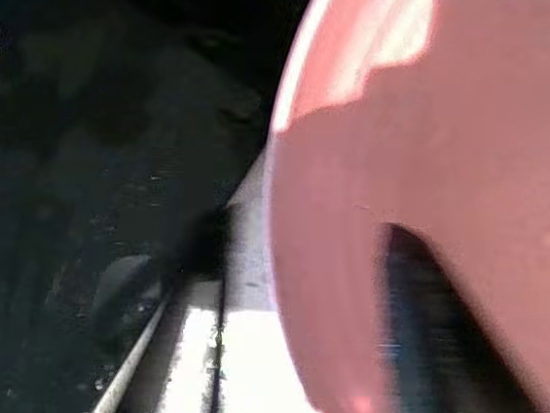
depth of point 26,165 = 5.7 in
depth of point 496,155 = 6.0 in
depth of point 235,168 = 5.8 in
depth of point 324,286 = 5.5 in
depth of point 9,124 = 5.7 in
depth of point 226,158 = 5.8 in
